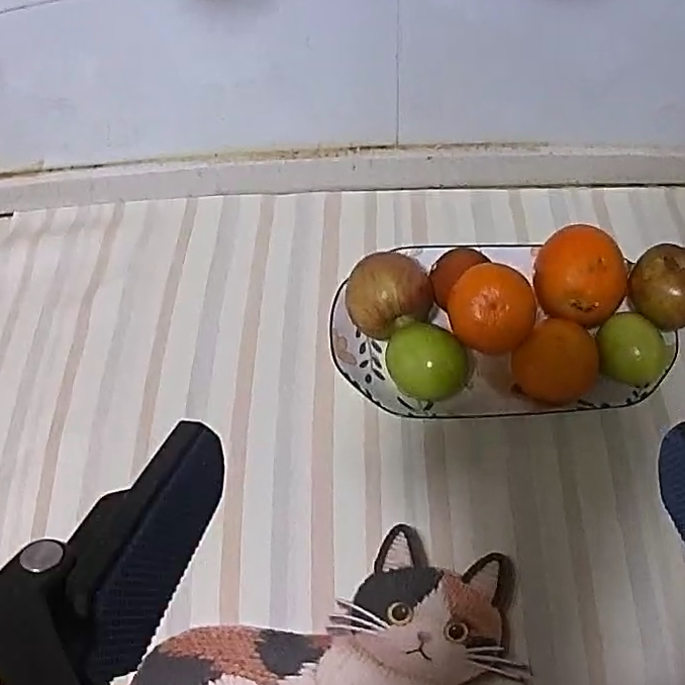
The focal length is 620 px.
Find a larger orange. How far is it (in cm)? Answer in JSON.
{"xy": [582, 273], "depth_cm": 44.9}
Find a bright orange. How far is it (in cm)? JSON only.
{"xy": [492, 300], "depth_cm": 42.2}
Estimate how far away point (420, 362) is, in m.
0.42
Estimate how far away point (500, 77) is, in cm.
52.5
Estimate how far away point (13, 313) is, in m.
0.48
